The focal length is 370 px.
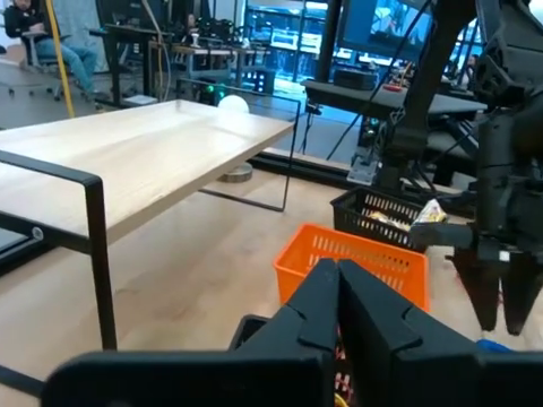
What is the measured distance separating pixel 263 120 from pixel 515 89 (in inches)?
12.96

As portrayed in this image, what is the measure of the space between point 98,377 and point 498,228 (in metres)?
0.356

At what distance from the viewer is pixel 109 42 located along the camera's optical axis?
3838 millimetres

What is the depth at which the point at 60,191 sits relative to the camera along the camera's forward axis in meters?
0.252

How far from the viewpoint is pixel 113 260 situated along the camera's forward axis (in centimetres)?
44.5

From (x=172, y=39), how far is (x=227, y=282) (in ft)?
13.476

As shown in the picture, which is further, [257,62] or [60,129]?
[257,62]

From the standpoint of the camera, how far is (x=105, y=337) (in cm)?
23.3

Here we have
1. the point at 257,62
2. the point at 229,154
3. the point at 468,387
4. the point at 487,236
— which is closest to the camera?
the point at 468,387

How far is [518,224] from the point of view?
30.4cm

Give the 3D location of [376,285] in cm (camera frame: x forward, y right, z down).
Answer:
(8.3, 2.4, 1.9)

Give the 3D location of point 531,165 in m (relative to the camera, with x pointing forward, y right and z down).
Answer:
(0.308, 0.232, -0.034)

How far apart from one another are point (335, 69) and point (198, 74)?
3181mm

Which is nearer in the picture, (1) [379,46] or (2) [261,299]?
(2) [261,299]

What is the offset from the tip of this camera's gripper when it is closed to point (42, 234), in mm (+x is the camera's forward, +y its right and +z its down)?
(107, -147, -3)

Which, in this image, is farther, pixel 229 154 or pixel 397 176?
pixel 397 176

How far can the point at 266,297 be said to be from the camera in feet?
1.341

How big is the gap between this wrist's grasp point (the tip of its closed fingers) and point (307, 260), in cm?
34.9

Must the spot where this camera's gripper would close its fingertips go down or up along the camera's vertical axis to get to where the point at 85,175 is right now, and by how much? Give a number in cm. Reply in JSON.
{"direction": "up", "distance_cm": 3.5}

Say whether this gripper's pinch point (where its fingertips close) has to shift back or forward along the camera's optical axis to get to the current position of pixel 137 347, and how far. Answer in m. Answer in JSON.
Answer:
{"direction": "forward", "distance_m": 0.222}

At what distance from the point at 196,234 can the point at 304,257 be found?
0.165m

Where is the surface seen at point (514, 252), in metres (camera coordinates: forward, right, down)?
(0.344, 0.242, 0.049)

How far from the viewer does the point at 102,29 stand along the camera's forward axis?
12.555 ft

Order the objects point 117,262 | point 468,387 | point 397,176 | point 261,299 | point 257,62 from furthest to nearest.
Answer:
point 257,62 > point 397,176 > point 117,262 > point 261,299 > point 468,387

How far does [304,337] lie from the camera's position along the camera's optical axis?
0.200ft

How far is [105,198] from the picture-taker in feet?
0.826

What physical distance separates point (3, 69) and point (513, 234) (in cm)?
525.9
